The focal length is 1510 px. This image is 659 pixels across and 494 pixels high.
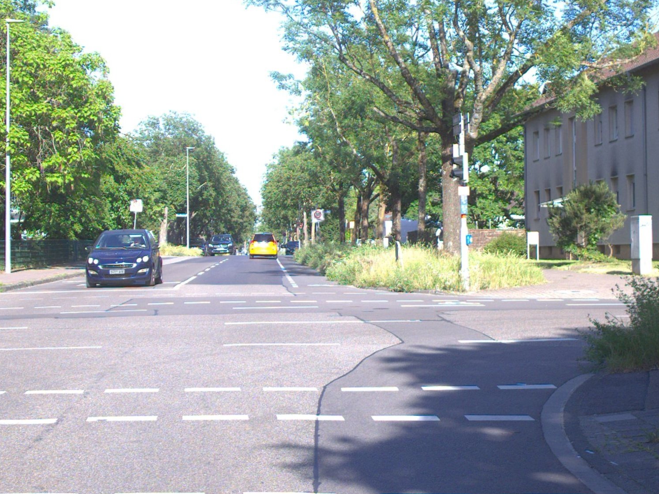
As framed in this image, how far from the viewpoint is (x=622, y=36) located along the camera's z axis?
3780cm

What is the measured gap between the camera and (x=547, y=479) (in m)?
9.04

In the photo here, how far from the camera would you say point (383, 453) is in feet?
32.5

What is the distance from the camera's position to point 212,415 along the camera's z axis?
11.7m

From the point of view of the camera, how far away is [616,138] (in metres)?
61.2

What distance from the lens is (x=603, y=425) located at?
1122cm

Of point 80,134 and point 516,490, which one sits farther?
point 80,134

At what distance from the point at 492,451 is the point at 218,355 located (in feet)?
23.3

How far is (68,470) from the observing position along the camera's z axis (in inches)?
363

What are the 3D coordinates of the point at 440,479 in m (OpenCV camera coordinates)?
(0.66, 1.37, 8.98)

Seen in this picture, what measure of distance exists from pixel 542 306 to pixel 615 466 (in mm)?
17072

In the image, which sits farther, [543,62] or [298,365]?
[543,62]

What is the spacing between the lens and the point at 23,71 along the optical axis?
56.3 metres

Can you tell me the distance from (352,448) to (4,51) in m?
47.9

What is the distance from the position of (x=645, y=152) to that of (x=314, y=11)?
21197 millimetres

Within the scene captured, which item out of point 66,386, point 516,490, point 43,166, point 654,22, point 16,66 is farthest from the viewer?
point 16,66

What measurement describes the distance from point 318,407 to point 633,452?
10.2 ft

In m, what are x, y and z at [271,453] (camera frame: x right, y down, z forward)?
(-0.38, 1.34, 9.86)

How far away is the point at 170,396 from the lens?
43.0 feet

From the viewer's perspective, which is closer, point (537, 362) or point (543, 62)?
point (537, 362)

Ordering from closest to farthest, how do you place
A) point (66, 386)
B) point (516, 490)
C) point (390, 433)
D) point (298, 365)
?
point (516, 490), point (390, 433), point (66, 386), point (298, 365)

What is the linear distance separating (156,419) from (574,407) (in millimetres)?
3424

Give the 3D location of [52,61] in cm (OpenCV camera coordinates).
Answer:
(-963, -639, 5220)
